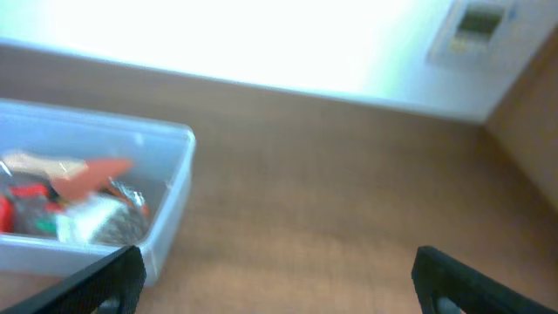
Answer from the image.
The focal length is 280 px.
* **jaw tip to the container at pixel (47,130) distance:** 44.0 cm
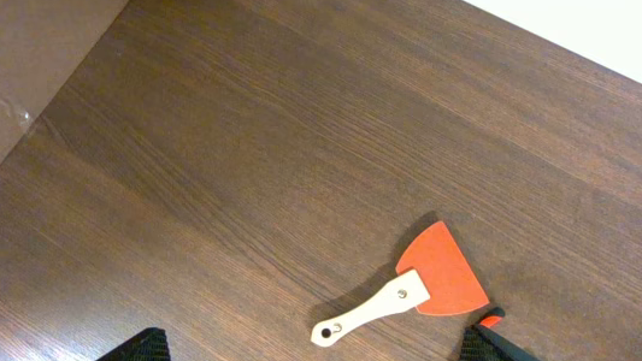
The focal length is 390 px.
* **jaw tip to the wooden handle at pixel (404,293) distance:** 33.4 cm
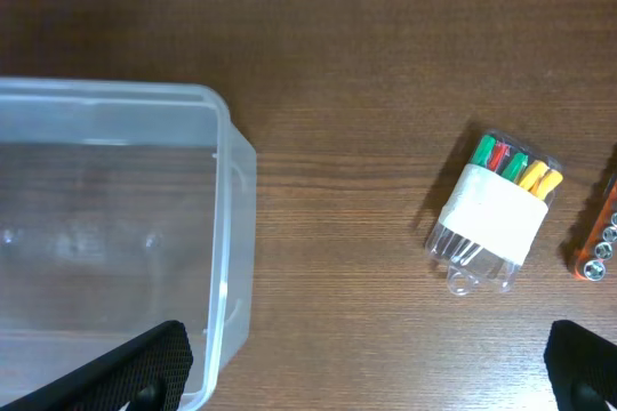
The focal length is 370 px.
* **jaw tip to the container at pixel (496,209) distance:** 21.0 cm
